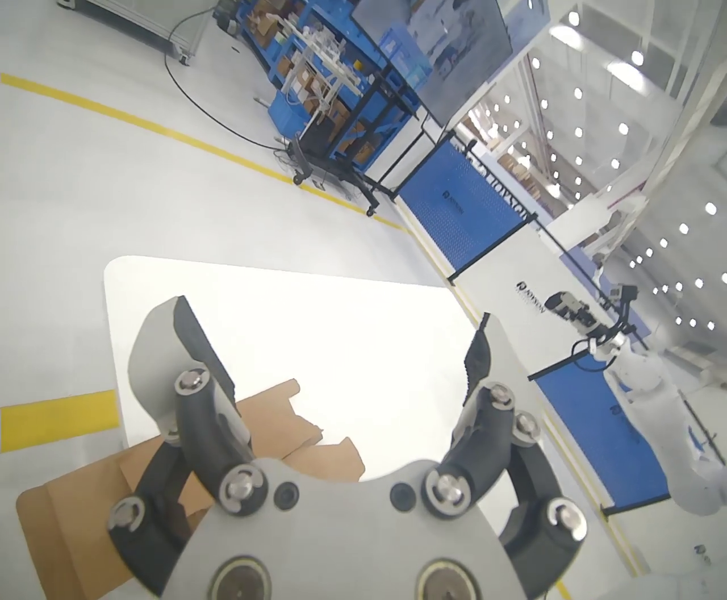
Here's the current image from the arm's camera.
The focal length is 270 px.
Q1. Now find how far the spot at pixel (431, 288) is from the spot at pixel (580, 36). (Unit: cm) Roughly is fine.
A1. 531

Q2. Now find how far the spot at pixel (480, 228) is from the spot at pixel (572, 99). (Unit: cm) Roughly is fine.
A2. 341

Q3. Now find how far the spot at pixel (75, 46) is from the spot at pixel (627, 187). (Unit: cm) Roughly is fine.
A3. 644

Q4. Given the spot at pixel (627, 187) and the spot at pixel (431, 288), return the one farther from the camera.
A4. spot at pixel (627, 187)

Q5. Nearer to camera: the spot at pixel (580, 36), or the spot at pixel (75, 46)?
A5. spot at pixel (75, 46)

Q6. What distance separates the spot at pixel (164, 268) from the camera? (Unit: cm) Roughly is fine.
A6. 29

